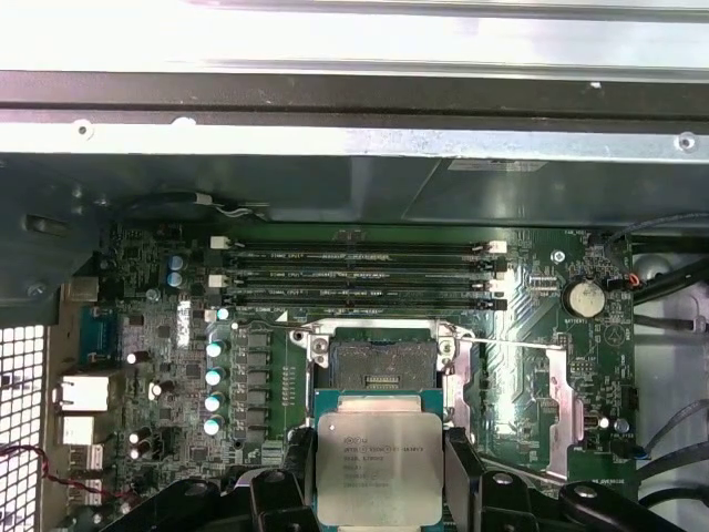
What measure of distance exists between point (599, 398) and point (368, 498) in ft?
0.544

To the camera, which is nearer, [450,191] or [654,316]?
[450,191]

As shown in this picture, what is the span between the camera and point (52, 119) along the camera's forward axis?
0.322ft

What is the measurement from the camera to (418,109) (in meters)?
0.098

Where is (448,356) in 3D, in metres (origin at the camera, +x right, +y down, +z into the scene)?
(0.052, 0.046, 0.240)

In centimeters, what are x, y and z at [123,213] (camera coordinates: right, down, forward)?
(-11.5, -2.9, 21.9)

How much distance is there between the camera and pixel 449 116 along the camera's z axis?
100mm

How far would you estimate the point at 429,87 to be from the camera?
98 mm

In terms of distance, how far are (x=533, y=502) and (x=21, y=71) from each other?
158 millimetres

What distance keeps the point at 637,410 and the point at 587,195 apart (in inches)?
6.04

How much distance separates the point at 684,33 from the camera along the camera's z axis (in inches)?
10.80

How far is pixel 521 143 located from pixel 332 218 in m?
0.150

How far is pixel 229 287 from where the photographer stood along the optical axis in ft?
0.778

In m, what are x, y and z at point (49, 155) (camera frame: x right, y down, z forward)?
(-0.070, -0.027, 0.100)

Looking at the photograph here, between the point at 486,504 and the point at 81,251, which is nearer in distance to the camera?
the point at 486,504

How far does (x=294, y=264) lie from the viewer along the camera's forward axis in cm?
24.7

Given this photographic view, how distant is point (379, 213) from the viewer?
224 mm

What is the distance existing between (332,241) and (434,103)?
0.153 metres

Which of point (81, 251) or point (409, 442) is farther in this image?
point (81, 251)

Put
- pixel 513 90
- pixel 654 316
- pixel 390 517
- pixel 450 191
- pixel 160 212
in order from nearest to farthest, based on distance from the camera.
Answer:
1. pixel 513 90
2. pixel 390 517
3. pixel 450 191
4. pixel 160 212
5. pixel 654 316

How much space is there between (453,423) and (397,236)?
0.107 metres

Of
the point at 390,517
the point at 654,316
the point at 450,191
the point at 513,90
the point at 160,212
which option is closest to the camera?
the point at 513,90

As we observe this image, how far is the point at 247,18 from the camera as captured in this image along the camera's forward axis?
248mm
